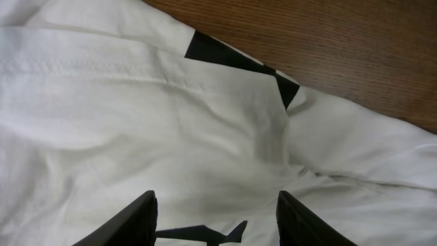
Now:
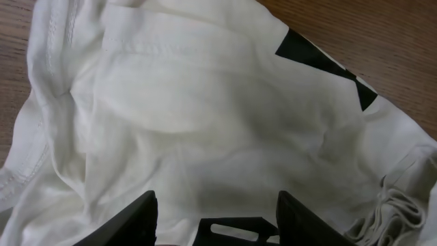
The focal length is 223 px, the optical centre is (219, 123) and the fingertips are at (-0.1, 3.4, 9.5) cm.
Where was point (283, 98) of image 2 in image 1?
[197, 100]
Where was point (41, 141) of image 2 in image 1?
out of view
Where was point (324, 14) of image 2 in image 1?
[237, 12]
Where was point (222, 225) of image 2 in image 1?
[167, 238]
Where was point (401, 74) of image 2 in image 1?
[329, 63]
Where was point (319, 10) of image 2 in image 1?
[231, 10]
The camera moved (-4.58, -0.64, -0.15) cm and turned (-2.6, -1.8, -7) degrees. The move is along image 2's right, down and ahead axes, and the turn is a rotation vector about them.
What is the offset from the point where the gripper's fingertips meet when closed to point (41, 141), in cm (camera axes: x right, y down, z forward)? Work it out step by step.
Match in image 1: out of view, so can't triangulate
Depth ≈ 13.4 cm
Right of the camera = (x − centre x) × depth / focal length = (41 − 219) × 13.4 / 223 = -10.7 cm
Down from the camera = (y − centre y) × depth / focal length = (141 − 123) × 13.4 / 223 = 1.1 cm
Offset = (right, down, depth) − fingertips = (-10.7, 1.1, 13.4) − (-0.1, 3.4, 9.5) = (-10.6, -2.3, 3.9) cm
Would the fingertips close on that exact spot? no
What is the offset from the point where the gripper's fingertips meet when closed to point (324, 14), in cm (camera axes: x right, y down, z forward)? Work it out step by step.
Match in image 1: (237, 12)
Lens distortion: small
Corrected for the turn = (237, 12) rotated by (2.6, 1.8, 7) degrees = (259, 2)
Shift in x = 259 − 324 = -65 px
Pixels from centre = 259 − 219 = 40 px
Depth = (focal length × move right − pixels from centre × move ahead) / shift = (223 × (-4.58) − 40 × (-0.15)) / (-65) = (-1021.34 − (-6)) / (-65) = -1015.34 / (-65) = 15.6 cm
Right of the camera ≈ 7.5 cm
Down from the camera ≈ -7.7 cm
Offset = (right, down, depth) − fingertips = (7.5, -7.7, 15.6) − (-0.1, 3.4, 9.5) = (7.6, -11.1, 6.1) cm
Would the fingertips close on that exact spot? no
